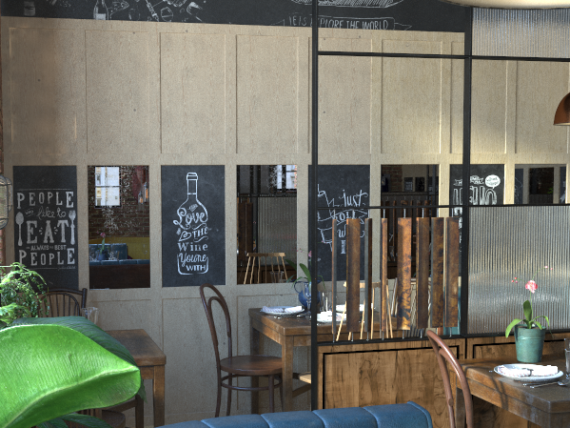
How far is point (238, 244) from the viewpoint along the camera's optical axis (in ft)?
17.6

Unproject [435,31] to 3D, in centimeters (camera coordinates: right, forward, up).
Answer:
(99, 573, 121)

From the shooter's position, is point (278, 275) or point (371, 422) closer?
point (371, 422)

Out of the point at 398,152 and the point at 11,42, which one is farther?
the point at 398,152

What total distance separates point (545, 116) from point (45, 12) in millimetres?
3446

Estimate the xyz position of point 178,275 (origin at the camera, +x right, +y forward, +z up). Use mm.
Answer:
(-675, 5258, -391)

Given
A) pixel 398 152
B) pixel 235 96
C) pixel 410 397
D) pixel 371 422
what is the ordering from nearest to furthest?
pixel 371 422
pixel 410 397
pixel 235 96
pixel 398 152

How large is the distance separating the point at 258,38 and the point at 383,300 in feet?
7.46

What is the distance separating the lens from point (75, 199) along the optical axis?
5046 mm

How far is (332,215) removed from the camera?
556 cm

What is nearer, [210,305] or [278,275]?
[210,305]

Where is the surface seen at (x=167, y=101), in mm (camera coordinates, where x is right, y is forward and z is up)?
(-733, 5199, 699)

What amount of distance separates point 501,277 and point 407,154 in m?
1.87

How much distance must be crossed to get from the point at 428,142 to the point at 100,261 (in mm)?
2326

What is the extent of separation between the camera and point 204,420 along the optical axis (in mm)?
2508

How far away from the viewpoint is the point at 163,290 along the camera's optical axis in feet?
17.1

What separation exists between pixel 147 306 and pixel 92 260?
0.45m

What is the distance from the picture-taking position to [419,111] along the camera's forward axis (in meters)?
5.72

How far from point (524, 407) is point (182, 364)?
8.30 feet

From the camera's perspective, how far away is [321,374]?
145 inches

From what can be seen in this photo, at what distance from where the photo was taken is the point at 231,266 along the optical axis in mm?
5358

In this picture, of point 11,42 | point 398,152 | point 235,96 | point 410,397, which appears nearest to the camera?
point 410,397

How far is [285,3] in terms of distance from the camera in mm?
5426
